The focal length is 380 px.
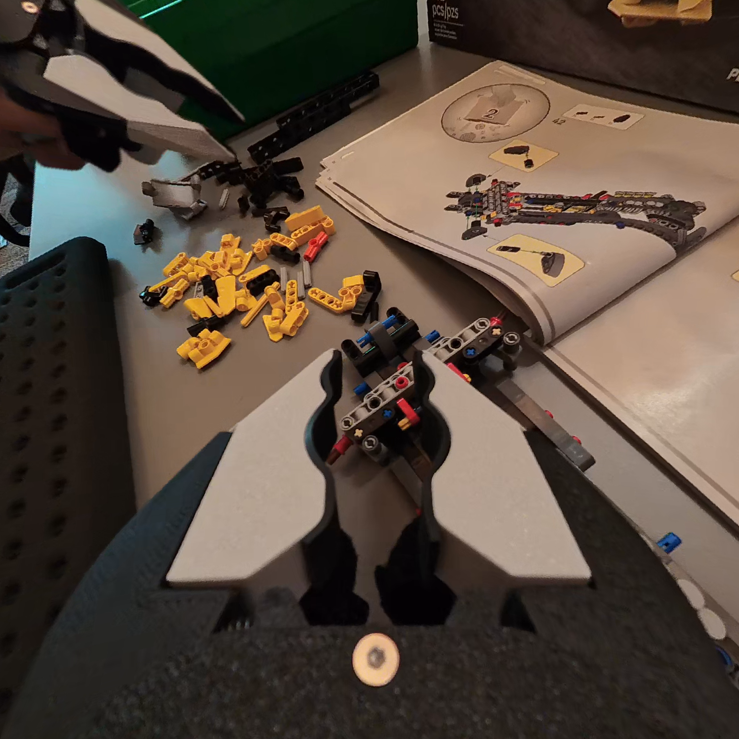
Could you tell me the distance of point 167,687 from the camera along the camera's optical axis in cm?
4.5

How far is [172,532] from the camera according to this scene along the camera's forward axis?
0.229ft

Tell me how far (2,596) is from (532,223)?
329mm

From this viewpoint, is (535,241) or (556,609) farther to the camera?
(535,241)

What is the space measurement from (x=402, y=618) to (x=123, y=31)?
369 millimetres

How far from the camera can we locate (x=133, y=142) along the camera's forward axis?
10.90 inches

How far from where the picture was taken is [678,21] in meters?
0.25

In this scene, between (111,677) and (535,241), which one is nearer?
(111,677)

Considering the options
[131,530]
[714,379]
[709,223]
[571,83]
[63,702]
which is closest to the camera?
[63,702]

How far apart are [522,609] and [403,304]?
0.657 feet

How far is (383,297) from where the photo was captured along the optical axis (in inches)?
9.79

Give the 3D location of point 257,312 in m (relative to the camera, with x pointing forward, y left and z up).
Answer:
(0.269, 0.076, 0.037)

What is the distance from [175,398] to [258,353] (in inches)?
2.31

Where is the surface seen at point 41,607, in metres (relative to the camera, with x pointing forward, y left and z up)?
(0.169, 0.145, -0.106)

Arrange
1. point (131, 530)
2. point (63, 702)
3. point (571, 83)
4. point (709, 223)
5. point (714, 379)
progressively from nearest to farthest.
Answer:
point (63, 702), point (131, 530), point (714, 379), point (709, 223), point (571, 83)

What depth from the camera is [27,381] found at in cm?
25.5

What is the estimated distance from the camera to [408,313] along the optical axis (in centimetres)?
23.7

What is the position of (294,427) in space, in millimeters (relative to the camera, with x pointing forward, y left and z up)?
(96, 18, -15)

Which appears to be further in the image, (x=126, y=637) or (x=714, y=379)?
(x=714, y=379)

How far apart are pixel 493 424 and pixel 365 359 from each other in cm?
11.7

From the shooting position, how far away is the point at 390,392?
0.592 ft

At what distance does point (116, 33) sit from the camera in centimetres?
25.7

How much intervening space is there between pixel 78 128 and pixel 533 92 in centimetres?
33.3
